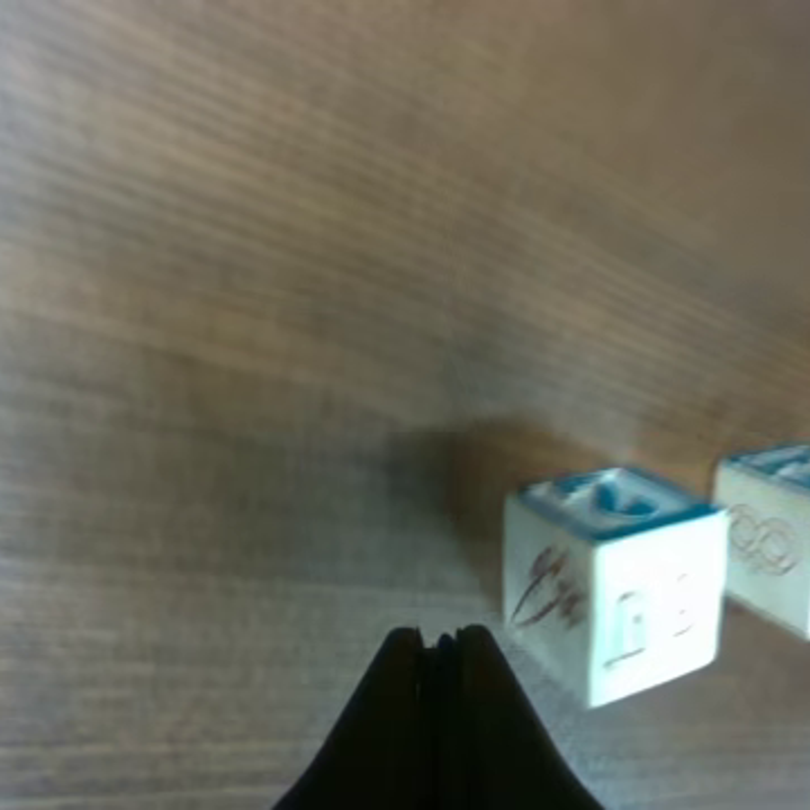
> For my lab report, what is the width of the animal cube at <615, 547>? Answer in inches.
1.5 inches
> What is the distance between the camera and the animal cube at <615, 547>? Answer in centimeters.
11.6 centimeters
